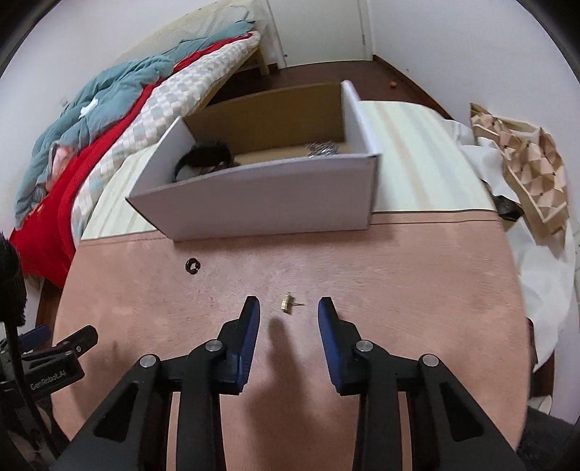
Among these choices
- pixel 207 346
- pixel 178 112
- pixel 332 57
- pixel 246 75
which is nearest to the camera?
pixel 207 346

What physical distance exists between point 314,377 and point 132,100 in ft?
2.528

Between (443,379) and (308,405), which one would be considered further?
(308,405)

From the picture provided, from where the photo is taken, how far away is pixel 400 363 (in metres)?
0.069

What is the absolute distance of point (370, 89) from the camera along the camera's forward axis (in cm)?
115.3

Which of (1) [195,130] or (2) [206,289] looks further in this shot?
(1) [195,130]

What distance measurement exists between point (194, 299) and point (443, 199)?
23.0 cm

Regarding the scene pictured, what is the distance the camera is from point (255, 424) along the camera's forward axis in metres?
0.110

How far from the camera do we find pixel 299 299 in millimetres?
148

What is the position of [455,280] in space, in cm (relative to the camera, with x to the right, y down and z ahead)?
(12.1, 2.5, 12.8)

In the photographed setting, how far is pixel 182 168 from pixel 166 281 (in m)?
0.112

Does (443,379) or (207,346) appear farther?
(207,346)

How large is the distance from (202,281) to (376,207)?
154 mm

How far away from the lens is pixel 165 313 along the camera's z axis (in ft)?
0.534

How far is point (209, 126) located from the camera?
0.680ft

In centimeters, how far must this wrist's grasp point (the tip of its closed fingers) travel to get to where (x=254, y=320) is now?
2.9

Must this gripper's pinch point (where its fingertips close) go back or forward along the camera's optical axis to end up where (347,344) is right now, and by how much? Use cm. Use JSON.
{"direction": "back", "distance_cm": 4.8}

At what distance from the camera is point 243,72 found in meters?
1.700

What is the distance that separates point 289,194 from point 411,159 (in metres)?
0.149

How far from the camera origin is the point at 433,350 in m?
0.110

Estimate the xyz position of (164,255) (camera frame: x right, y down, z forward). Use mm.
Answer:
(-121, 9, 194)

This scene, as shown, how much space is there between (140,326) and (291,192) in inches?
6.88

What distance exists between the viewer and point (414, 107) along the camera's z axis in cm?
24.1

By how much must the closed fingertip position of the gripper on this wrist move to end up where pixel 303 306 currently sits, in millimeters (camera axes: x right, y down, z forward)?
(9, 4, 16)

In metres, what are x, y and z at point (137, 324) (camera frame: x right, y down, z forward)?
(-0.139, 0.073, 0.163)

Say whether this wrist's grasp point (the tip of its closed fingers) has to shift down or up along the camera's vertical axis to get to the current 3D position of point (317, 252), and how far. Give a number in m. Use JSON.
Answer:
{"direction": "up", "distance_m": 0.032}

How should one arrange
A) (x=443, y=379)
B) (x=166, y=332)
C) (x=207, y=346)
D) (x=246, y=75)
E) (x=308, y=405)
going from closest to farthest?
(x=443, y=379) → (x=207, y=346) → (x=308, y=405) → (x=166, y=332) → (x=246, y=75)
